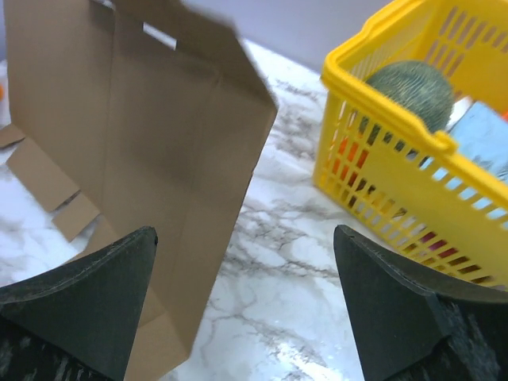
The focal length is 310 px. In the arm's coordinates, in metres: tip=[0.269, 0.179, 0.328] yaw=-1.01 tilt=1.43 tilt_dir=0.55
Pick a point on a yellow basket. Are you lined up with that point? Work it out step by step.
Yellow basket: at (438, 210)
Where the gripper would land if lowered straight down: (234, 331)
Gap right in the image ≈ 0.228 m
Gap up in the image ≈ 0.106 m
Image right, in the arm's axes = (cos(yaw), sin(yaw)) = (cos(-1.01), sin(-1.01)) = (0.532, -0.847)
Image up, in the arm's axes = (-sin(yaw), cos(yaw)) = (0.847, 0.532)
Move = gap right · image right + gap up · image up = 0.228 · (0.532, -0.847) + 0.106 · (0.847, 0.532) = (0.211, -0.137) m
New position = tip + move = (0.269, 0.179) + (0.211, -0.137) = (0.480, 0.042) m
Length of the move = √(0.211² + (-0.137)²) = 0.252 m
Lined up (within 0.02 m)? 0.252 ≥ 0.02, so no
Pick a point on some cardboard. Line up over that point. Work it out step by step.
Cardboard: at (138, 123)
Where the gripper would land if lowered straight down: (234, 331)
Gap right in the image ≈ -0.099 m
Gap up in the image ≈ 0.151 m
Image right, in the arm's axes = (cos(yaw), sin(yaw)) = (cos(-1.01), sin(-1.01)) = (0.532, -0.847)
Image up, in the arm's axes = (-sin(yaw), cos(yaw)) = (0.847, 0.532)
Move = gap right · image right + gap up · image up = -0.099 · (0.532, -0.847) + 0.151 · (0.847, 0.532) = (0.075, 0.164) m
New position = tip + move = (0.269, 0.179) + (0.075, 0.164) = (0.344, 0.343) m
Length of the move = √(0.075² + 0.164²) = 0.180 m
Lined up to begin with (within 0.02 m)? 0.180 ≥ 0.02, so no
